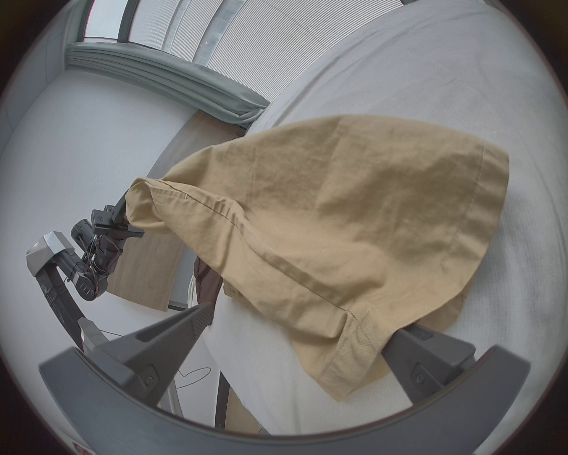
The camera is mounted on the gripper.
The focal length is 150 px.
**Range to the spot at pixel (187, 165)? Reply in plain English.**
Close to 20.0 centimetres.

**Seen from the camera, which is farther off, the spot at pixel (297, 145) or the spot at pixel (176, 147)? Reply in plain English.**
The spot at pixel (176, 147) is the more distant one.

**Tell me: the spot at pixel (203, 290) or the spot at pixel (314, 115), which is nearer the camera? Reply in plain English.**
The spot at pixel (314, 115) is the nearer one.

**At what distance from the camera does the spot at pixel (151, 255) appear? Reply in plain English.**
Estimated at 66.9 centimetres.

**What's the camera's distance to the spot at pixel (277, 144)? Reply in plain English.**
Roughly 13.0 centimetres.

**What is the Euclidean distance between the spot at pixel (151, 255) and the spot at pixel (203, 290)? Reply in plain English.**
Around 51.2 centimetres.

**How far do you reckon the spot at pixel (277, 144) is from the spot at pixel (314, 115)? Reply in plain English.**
My estimate is 26.7 centimetres.

